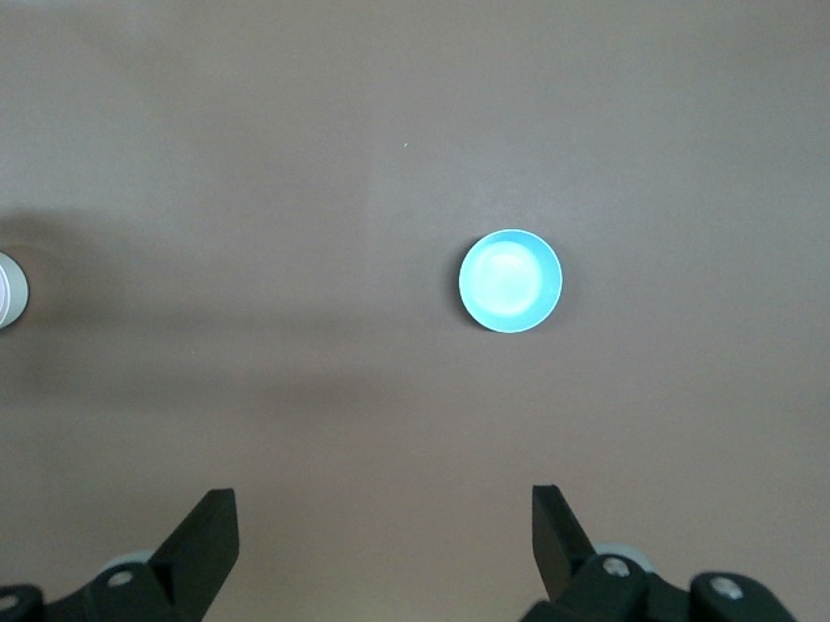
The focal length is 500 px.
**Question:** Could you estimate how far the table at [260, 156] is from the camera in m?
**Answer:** 0.606

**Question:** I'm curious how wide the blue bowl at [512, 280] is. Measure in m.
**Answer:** 0.125

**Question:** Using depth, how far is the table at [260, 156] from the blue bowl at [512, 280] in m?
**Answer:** 0.344

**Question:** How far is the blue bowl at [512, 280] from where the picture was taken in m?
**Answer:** 0.625

